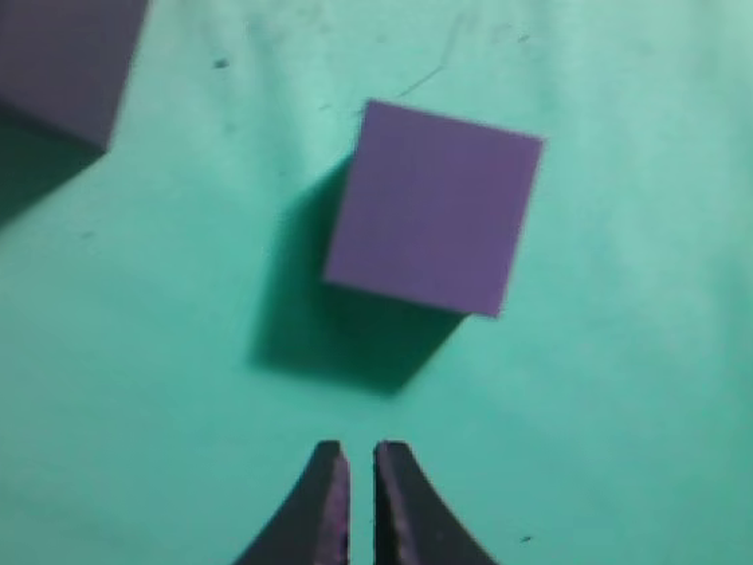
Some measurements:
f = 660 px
[request] Relative to where the hand is now, is the purple cube block near (435, 207) left or right? Reply in plain English.
[reply] Right, that's it.
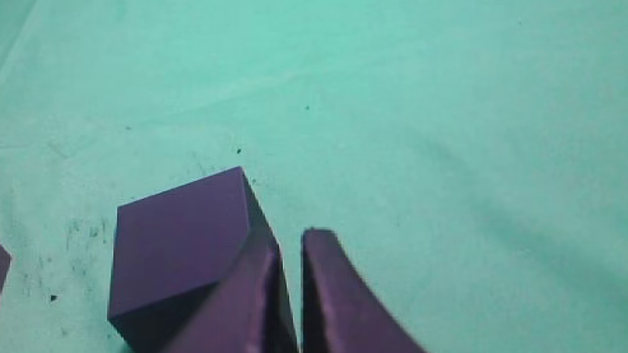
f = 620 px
[request] Relative to where the hand is now, is the purple cube block left or right? Reply in plain English.
[reply] Left, that's it.
